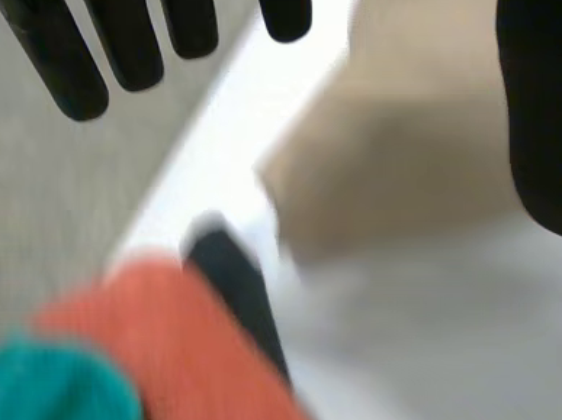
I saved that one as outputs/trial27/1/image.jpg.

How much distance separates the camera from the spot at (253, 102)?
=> roughly 48.4 cm
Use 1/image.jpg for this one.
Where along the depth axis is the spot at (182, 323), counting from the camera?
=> roughly 26.2 cm
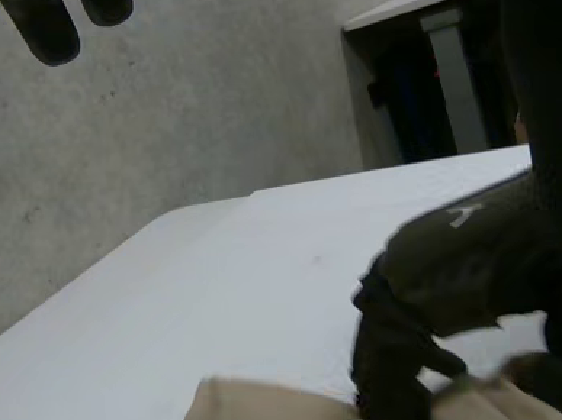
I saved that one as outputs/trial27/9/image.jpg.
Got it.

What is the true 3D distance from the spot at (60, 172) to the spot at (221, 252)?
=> roughly 28.1 cm
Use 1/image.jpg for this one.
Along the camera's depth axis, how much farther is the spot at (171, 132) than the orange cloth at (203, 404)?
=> roughly 38.0 cm
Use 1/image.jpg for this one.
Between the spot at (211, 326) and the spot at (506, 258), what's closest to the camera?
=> the spot at (506, 258)
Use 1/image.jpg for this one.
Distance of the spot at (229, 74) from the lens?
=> roughly 59.8 cm
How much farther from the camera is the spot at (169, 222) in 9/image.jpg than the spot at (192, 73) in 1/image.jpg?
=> 27.1 cm
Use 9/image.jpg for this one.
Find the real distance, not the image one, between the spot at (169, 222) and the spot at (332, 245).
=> roughly 37.6 cm
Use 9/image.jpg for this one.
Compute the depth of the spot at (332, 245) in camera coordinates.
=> roughly 57.8 cm
